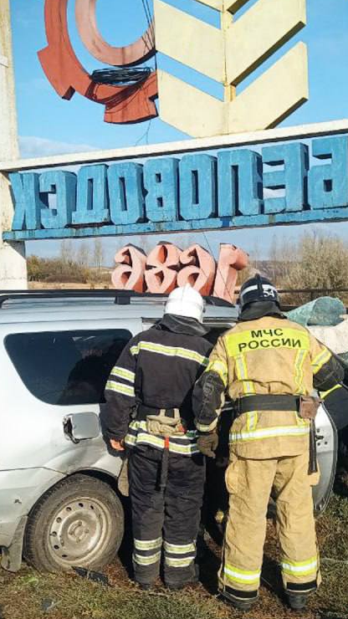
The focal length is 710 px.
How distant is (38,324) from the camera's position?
4421 millimetres

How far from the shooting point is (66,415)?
4329mm

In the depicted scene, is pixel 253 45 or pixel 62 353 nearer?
pixel 62 353

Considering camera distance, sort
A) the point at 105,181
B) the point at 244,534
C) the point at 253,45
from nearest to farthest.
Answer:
the point at 244,534 < the point at 253,45 < the point at 105,181

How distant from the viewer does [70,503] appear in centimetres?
436

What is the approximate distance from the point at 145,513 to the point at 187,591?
54 cm

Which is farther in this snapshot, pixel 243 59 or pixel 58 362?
pixel 243 59

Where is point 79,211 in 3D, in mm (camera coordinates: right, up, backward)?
(-1282, 1328, -9902)

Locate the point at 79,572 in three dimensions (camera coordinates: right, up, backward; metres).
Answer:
(-0.58, -1.63, -4.39)

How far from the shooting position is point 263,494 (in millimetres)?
3900

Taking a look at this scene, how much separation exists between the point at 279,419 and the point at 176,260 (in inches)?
217

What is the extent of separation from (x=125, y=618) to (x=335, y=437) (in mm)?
1761

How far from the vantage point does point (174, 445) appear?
4.21 metres

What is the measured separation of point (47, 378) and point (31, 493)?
69 cm

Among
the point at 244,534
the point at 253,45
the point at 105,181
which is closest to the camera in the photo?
the point at 244,534

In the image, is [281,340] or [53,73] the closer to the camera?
[281,340]

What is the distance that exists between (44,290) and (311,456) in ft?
8.12

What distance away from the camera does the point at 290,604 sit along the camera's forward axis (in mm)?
3950

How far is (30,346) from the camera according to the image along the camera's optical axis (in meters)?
4.36

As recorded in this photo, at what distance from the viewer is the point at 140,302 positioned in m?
5.36

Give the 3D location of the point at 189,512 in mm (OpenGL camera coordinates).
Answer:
(94, -1235, -4291)

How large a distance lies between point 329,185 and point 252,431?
4646 mm

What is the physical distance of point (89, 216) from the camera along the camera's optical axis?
9.79 meters
